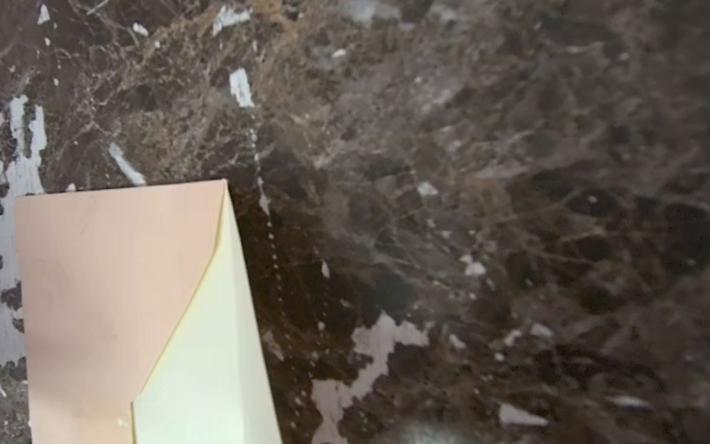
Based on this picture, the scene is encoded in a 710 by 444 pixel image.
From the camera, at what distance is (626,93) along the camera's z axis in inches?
4.26

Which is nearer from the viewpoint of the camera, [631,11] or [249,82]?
[631,11]

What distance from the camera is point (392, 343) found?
128 millimetres

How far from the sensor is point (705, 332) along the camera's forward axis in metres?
0.105

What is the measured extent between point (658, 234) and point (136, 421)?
160mm

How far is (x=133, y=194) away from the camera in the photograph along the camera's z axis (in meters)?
0.152

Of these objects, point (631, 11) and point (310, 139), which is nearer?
point (631, 11)

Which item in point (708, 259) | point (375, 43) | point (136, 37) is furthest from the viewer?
point (136, 37)

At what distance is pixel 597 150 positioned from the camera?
0.363 ft

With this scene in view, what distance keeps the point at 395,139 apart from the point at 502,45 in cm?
3.1

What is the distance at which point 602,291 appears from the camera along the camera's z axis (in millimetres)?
111

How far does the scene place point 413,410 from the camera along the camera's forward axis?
127mm

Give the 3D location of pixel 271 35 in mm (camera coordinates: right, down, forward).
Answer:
(-25, -49, 137)

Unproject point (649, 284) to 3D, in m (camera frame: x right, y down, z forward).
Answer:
(0.060, 0.013, 0.108)

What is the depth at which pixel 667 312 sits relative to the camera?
10.7 centimetres

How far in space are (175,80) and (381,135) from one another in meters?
0.072

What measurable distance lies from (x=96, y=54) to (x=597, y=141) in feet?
0.514

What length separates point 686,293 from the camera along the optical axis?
4.17 inches

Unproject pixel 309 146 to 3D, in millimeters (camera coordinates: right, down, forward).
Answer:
(-14, -19, 135)

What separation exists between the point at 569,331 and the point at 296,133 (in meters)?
0.082

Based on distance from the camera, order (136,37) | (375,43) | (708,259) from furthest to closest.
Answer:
(136,37) > (375,43) > (708,259)

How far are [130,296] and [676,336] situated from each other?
151mm
